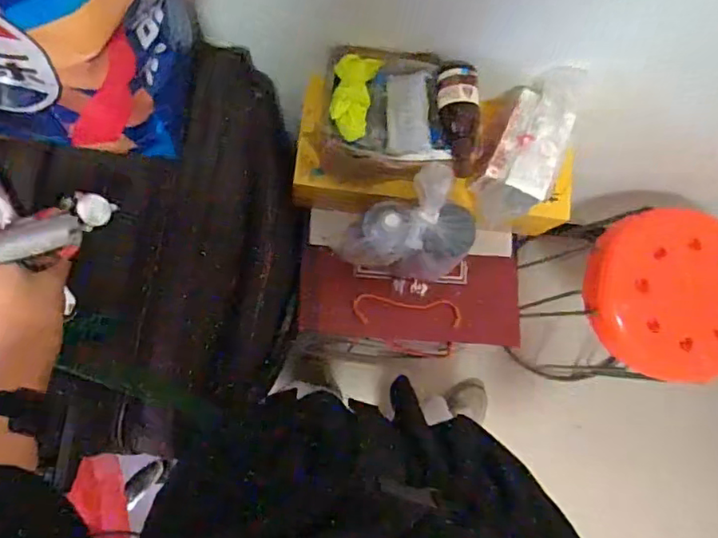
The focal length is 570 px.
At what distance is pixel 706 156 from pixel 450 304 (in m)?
0.64

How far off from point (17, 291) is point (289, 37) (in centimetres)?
44.7

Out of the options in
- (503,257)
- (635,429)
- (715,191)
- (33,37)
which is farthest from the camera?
(635,429)

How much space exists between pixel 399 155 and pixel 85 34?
38.0cm

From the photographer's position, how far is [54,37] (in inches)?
13.60

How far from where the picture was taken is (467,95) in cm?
63.3

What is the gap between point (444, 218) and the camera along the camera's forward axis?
0.67 m

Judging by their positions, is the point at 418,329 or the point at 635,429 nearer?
the point at 418,329

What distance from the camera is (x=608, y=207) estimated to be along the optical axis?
1208mm

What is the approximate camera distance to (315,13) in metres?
0.72

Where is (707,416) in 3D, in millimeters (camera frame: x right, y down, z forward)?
(802, 339, 1354)

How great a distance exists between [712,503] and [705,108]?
3.105ft

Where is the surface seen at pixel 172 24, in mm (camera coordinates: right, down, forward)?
(-204, -268, 610)

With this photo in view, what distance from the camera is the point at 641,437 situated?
4.698 ft

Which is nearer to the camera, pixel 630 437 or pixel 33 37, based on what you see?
pixel 33 37

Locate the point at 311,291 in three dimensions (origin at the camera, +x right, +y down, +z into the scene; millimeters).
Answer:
(-69, 32, 816)

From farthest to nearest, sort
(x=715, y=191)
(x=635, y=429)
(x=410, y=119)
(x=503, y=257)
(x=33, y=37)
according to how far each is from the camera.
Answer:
(x=635, y=429)
(x=715, y=191)
(x=503, y=257)
(x=410, y=119)
(x=33, y=37)

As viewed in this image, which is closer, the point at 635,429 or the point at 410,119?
the point at 410,119

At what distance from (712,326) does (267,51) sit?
2.799 ft

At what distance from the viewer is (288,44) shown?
72.3 centimetres

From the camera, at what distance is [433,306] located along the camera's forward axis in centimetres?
85.1

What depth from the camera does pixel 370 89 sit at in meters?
0.66

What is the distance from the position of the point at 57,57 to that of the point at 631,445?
1.50 metres
